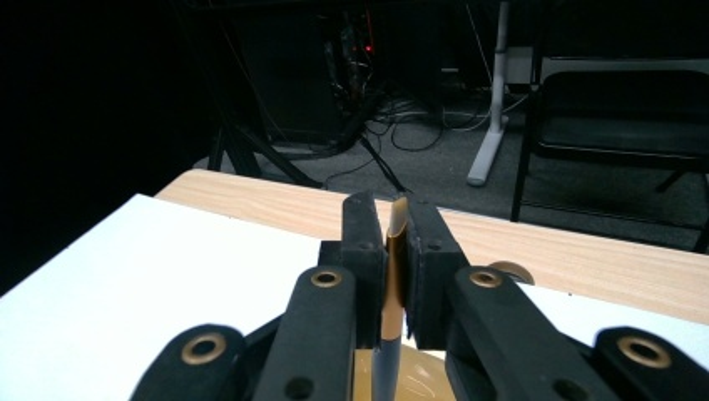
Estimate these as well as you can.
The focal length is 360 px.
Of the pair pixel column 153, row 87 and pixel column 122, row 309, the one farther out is pixel column 153, row 87.
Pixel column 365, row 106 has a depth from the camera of 1.88 m.
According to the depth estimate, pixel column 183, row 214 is 0.51 m from the camera.
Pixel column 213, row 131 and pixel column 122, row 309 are 1.28 m apart.
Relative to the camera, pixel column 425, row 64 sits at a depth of 1.86 m.
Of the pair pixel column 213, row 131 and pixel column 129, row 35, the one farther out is pixel column 213, row 131.
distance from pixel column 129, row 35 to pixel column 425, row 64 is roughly 1.31 m
